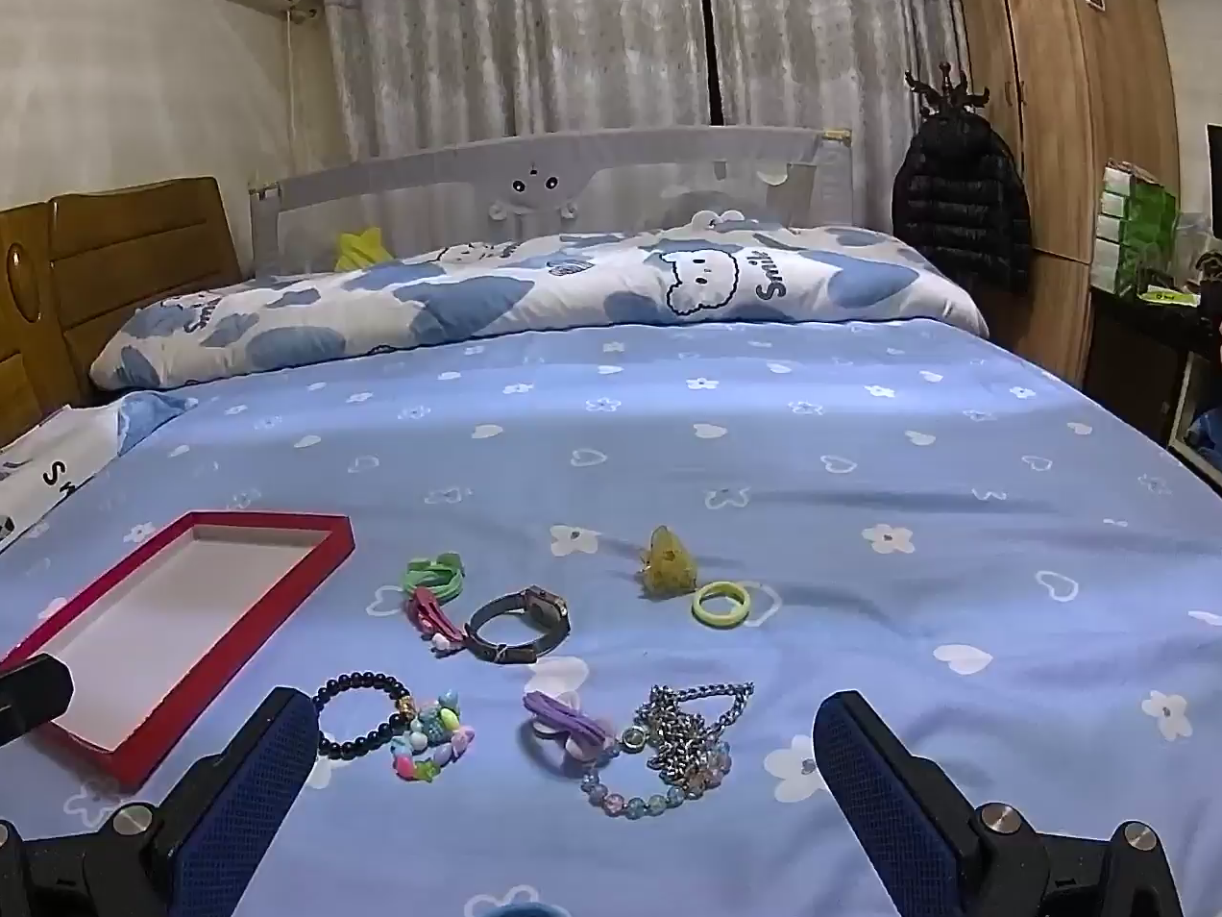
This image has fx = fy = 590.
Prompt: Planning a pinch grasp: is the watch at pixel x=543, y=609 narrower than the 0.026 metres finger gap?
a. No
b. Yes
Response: a. No

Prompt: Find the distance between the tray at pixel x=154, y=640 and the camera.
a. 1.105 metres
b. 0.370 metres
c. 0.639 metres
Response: b. 0.370 metres

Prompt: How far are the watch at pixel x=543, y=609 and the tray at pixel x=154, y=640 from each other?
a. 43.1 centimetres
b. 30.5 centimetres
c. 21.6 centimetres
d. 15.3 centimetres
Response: b. 30.5 centimetres

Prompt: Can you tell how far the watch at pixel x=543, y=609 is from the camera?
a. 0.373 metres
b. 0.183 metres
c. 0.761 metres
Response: a. 0.373 metres

